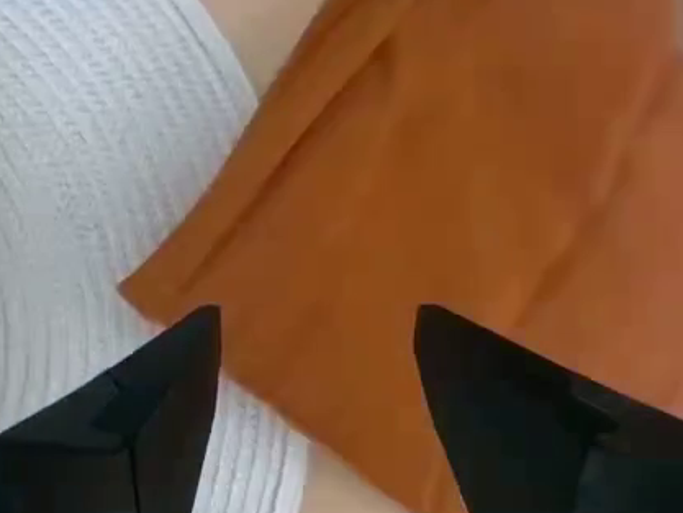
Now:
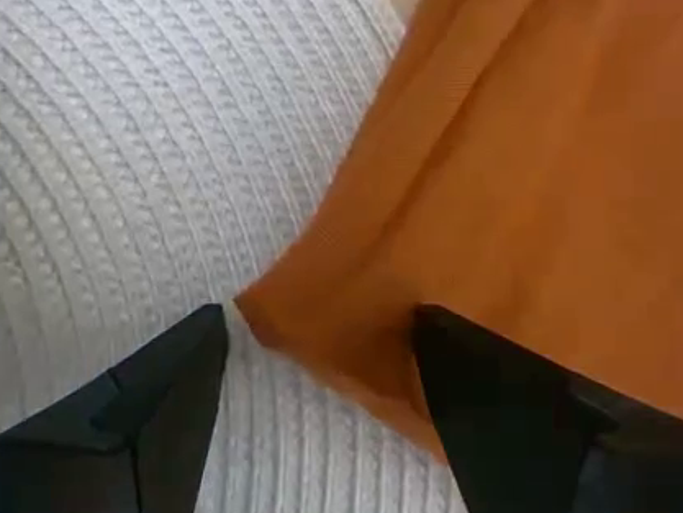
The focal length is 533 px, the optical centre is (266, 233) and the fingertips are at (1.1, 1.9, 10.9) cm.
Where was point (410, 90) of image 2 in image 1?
[252, 145]
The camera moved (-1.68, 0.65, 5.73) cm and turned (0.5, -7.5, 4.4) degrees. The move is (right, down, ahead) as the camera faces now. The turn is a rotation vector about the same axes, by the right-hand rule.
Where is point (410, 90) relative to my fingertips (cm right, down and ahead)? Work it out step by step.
Same point in image 1: (252, 145)
Lens distortion: small
Without the rotation = (252, 145) rotated by (-0.5, 7.5, -4.4) degrees = (315, 148)
Parallax in x = 315 - 410 = -95 px
Pixels from centre = 315 - 266 = 49 px
Depth = (focal length × move right - pixels from centre × move ahead) / parallax = (533 × (-1.68) - 49 × 5.73) / (-95) = (-895.44 - 280.77) / (-95) = -1176.21 / (-95) = 12.4 cm
Right of the camera = (x - centre x) × depth / focal length = (410 - 266) × 12.4 / 533 = 3.4 cm
Down from the camera = (y - centre y) × depth / focal length = (90 - 233) × 12.4 / 533 = -3.3 cm
From the fingertips = (right, down, depth) - fingertips = (3.4, -3.3, 12.4) - (1.1, 1.9, 10.9) = (2.3, -5.2, 1.5) cm
If I closed now, would that point be between the fingertips? no
